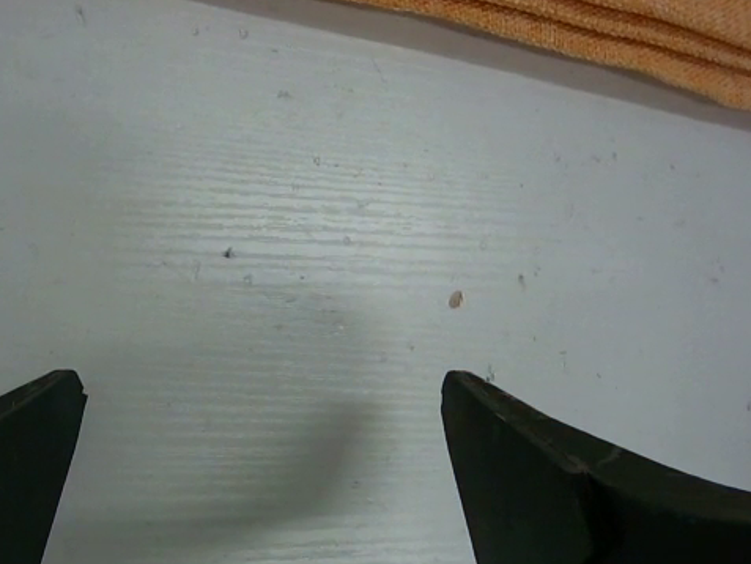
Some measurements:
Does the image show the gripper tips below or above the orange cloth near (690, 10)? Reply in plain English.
The gripper tips appear below the orange cloth near (690, 10) in the image.
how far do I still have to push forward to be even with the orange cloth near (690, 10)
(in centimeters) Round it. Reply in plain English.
The orange cloth: 11 centimeters.
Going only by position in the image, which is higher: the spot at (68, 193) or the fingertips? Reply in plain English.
The spot at (68, 193) is higher in the image.
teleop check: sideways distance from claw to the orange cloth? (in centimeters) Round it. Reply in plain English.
Best guess: 13 centimeters to the right.
